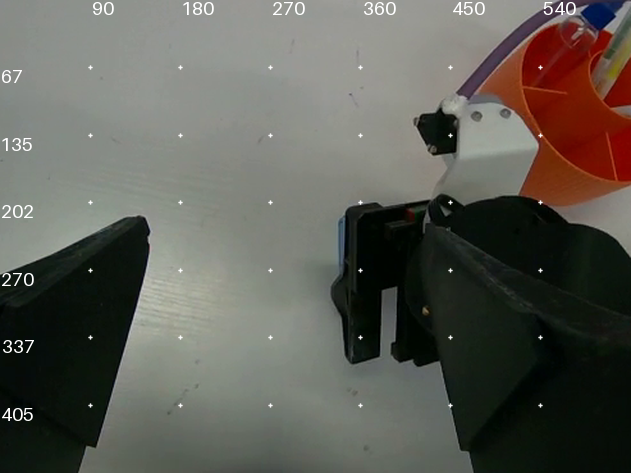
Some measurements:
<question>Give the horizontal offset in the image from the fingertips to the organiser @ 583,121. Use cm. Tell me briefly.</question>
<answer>Maybe 22.9 cm right.</answer>
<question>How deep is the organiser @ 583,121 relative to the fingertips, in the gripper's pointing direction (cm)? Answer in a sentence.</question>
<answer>The organiser @ 583,121 is 20.6 cm ahead.</answer>
